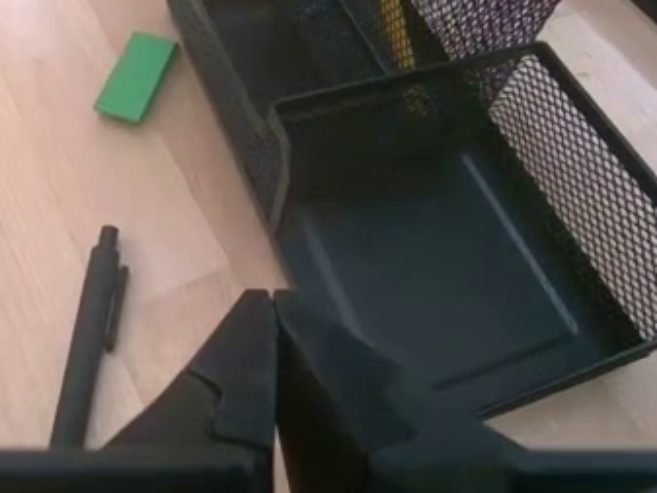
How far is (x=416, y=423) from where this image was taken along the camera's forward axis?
0.217ft

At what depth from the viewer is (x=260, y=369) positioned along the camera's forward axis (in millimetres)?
75

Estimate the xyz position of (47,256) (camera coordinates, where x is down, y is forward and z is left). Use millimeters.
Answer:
(4, 209, 97)

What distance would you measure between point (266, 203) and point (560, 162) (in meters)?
0.10

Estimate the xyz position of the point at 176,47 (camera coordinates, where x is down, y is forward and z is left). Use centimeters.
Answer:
(-8.4, 26.0, 6.4)

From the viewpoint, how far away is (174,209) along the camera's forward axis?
0.750 ft

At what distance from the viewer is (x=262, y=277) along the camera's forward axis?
0.734 ft

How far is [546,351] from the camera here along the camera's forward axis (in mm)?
232

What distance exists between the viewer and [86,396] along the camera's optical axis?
188mm

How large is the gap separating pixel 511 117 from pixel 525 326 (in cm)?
7.8

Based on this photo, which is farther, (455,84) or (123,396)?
(455,84)

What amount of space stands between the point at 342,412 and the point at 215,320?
0.15m

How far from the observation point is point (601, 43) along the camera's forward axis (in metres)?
0.31

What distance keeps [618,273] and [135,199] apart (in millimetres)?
169

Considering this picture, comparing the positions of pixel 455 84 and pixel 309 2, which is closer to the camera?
pixel 455 84

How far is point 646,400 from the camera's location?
0.765 ft

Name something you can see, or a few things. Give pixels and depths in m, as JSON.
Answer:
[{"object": "black pen", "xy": [82, 340], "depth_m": 0.195}, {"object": "organizer", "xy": [511, 262], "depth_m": 0.245}]

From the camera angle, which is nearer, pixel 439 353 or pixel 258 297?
pixel 258 297
